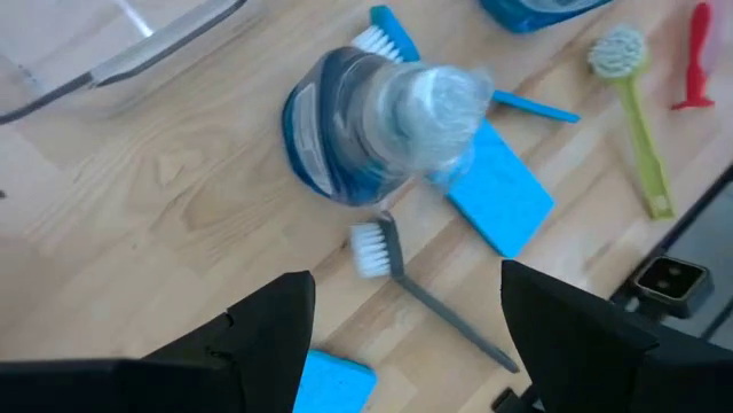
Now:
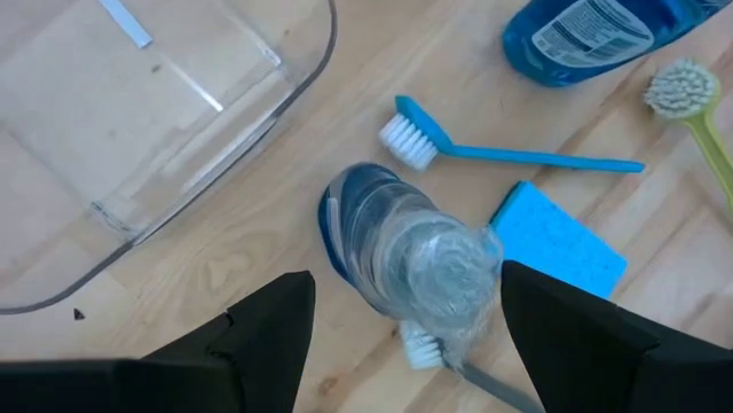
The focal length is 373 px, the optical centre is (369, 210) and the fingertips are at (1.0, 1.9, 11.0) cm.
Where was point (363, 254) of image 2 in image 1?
[351, 107]
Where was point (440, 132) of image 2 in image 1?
[411, 47]
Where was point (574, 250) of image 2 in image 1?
[514, 186]
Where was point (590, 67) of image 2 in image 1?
[550, 12]
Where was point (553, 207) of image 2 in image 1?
[502, 142]
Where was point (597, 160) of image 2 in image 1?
[543, 105]
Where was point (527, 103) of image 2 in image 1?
[490, 43]
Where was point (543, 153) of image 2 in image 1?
[499, 91]
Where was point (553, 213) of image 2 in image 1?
[501, 149]
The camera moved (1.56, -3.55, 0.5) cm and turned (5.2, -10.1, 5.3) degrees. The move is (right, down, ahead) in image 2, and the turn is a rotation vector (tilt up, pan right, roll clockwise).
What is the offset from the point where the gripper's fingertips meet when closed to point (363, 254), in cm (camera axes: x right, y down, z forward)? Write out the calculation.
Same point in image 1: (351, 107)
Lens distortion: small
With the camera's turn undone = (351, 107) rotated by (-5.2, 10.1, -5.3) degrees = (409, 141)
Parallax in y = 141 - 254 = -113 px
Pixels from centre = 141 - 210 = -69 px
Depth = (focal length * move down - pixels from centre * move ahead) / parallax = (373 * (-3.55) - (-69) * 0.5) / (-113) = (-1324.15 - (-34.5)) / (-113) = -1289.65 / (-113) = 11.4 cm
Right of the camera = (x - centre x) * depth / focal length = (363 - 369) * 11.4 / 373 = -0.2 cm
Down from the camera = (y - centre y) * depth / focal length = (254 - 210) * 11.4 / 373 = 1.3 cm
Offset = (right, down, depth) - fingertips = (-0.2, 1.3, 11.4) - (1.0, 1.9, 11.0) = (-1.2, -0.6, 0.4) cm
Between the fingers? maybe
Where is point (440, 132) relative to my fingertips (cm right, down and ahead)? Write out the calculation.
Same point in image 1: (411, 47)
Lens distortion: small
With the camera's turn undone = (411, 47) rotated by (-5.2, 10.1, -5.3) degrees = (463, 75)
Parallax in y = 75 - 132 = -57 px
Pixels from centre = 75 - 210 = -135 px
Depth = (focal length * move down - pixels from centre * move ahead) / parallax = (373 * (-3.55) - (-135) * 0.5) / (-57) = (-1324.15 - (-67.5)) / (-57) = -1256.65 / (-57) = 22.0 cm
Right of the camera = (x - centre x) * depth / focal length = (440 - 369) * 22.0 / 373 = 4.2 cm
Down from the camera = (y - centre y) * depth / focal length = (132 - 210) * 22.0 / 373 = -4.6 cm
Offset = (right, down, depth) - fingertips = (4.2, -4.6, 22.0) - (1.0, 1.9, 11.0) = (3.2, -6.5, 11.0) cm
Between the fingers? no
